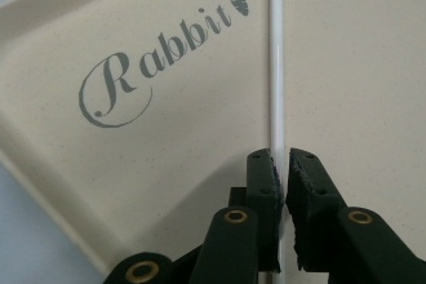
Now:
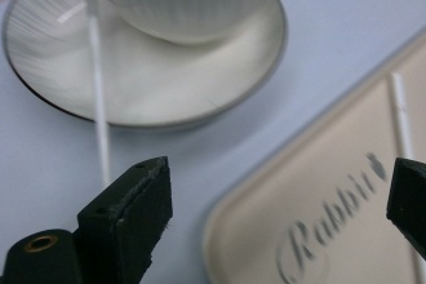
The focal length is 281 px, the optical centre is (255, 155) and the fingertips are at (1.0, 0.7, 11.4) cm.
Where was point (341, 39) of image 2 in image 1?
out of view
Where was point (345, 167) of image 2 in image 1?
[198, 0]
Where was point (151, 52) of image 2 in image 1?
out of view
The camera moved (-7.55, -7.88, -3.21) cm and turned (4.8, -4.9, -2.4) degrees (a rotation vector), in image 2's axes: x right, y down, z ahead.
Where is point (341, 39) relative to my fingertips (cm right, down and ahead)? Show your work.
Match in image 1: out of view, so can't triangulate
Depth ≈ 24.6 cm
Right of the camera = (x - centre x) * depth / focal length = (341 - 255) * 24.6 / 281 = 7.5 cm
Down from the camera = (y - centre y) * depth / focal length = (39 - 155) * 24.6 / 281 = -10.2 cm
From the fingertips = (right, down, depth) - fingertips = (7.5, -10.2, 24.6) - (1.0, 0.7, 11.4) = (6.5, -10.9, 13.2) cm
If I closed now, would that point be between the fingertips? no
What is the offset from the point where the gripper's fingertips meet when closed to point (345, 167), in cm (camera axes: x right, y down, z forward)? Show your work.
Match in image 1: (198, 0)
Lens distortion: small
With the camera's turn undone = (198, 0) rotated by (-4.8, 4.9, 2.4) degrees = (230, 29)
Disparity in y = 29 - 167 = -138 px
Pixels from centre = 29 - 155 = -126 px
Depth = (focal length * move down - pixels from centre * move ahead) / disparity = (281 * (-7.88) - (-126) * (-3.21)) / (-138) = (-2214.28 - 404.46) / (-138) = -2618.74 / (-138) = 19.0 cm
Right of the camera = (x - centre x) * depth / focal length = (345 - 255) * 19.0 / 281 = 6.1 cm
Down from the camera = (y - centre y) * depth / focal length = (167 - 155) * 19.0 / 281 = 0.8 cm
From the fingertips = (right, down, depth) - fingertips = (6.1, 0.8, 19.0) - (1.0, 0.7, 11.4) = (5.1, 0.1, 7.6) cm
If I closed now, would that point be between the fingertips? no
